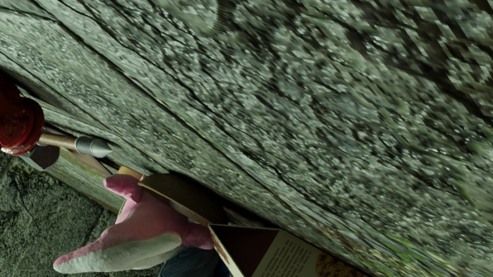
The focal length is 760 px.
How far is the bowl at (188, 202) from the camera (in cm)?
86.7
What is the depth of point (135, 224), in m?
0.892
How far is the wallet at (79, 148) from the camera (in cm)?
112.3
